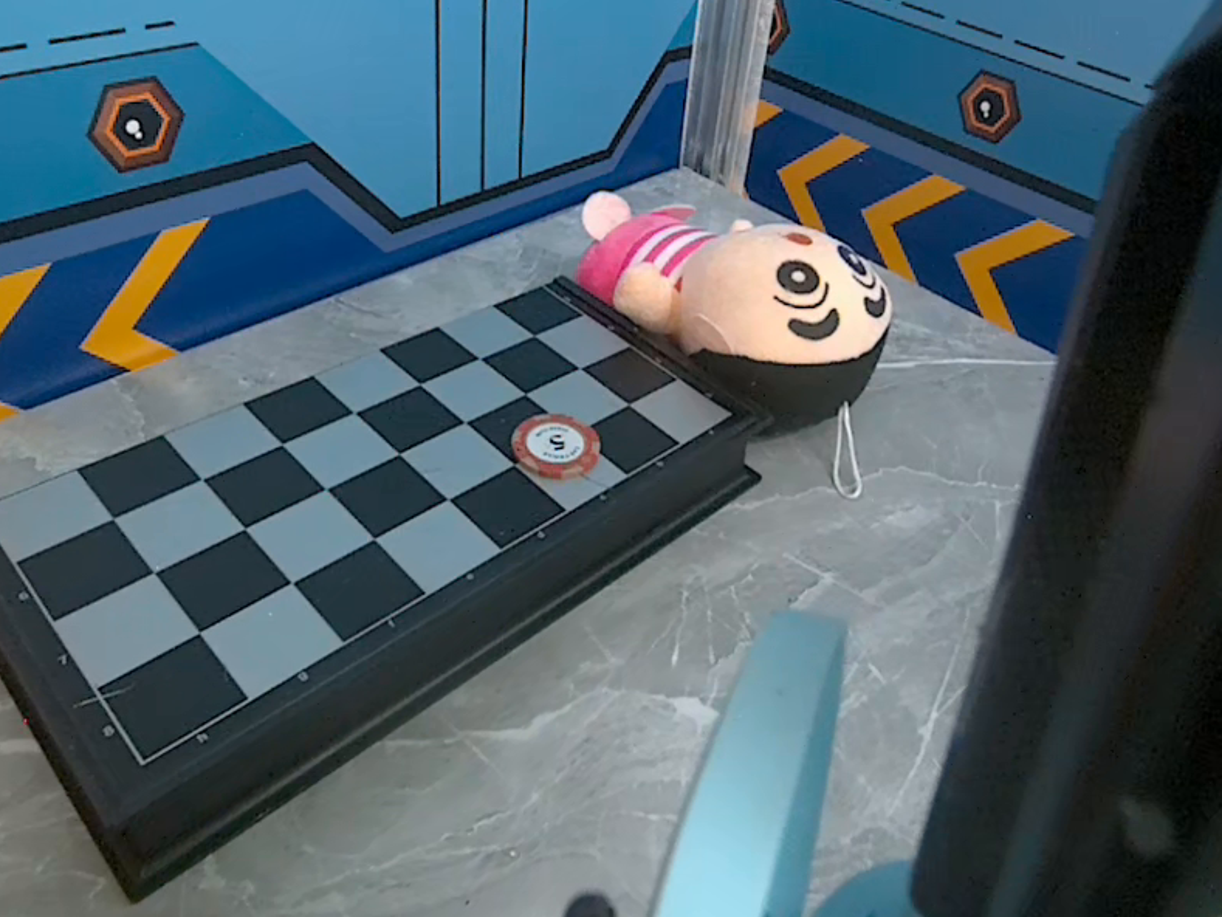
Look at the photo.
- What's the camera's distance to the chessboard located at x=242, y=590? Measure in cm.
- 38.6 cm from the camera.
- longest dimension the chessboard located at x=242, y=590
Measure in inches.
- I'd guess 12.2 in.
